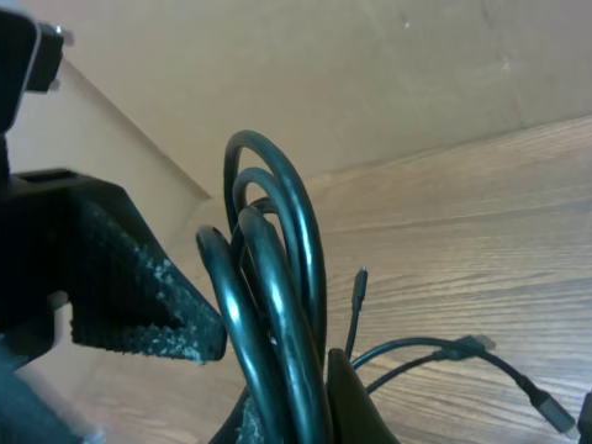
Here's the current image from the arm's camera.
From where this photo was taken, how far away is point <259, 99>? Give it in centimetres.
~77.3 cm
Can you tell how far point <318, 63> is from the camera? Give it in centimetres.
~65.5 cm
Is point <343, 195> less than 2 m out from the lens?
yes
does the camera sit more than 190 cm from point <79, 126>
no
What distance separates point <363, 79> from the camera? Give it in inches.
~25.3 in
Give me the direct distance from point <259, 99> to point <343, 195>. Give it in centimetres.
~24.5 cm
